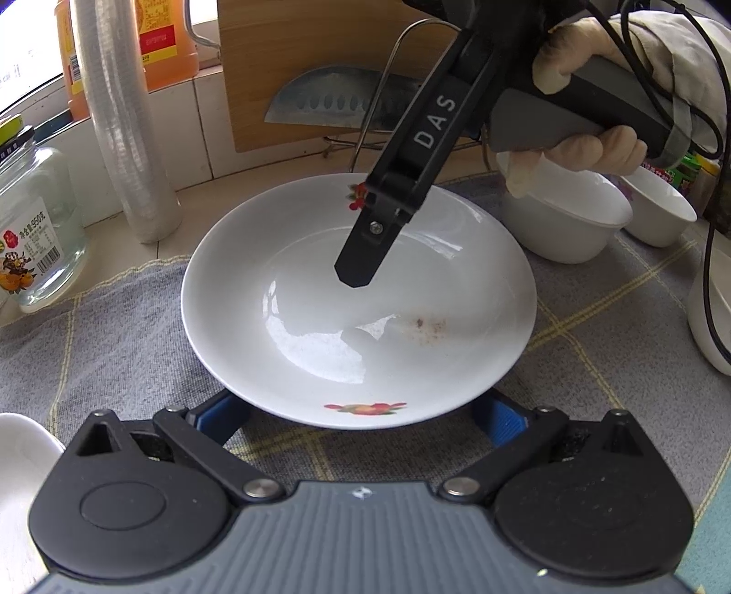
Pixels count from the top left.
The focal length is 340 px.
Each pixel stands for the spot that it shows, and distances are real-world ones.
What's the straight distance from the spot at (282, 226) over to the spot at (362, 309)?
8 centimetres
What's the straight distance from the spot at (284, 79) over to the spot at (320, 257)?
13 centimetres
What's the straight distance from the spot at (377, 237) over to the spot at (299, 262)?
8 centimetres
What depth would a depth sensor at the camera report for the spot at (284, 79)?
20 centimetres
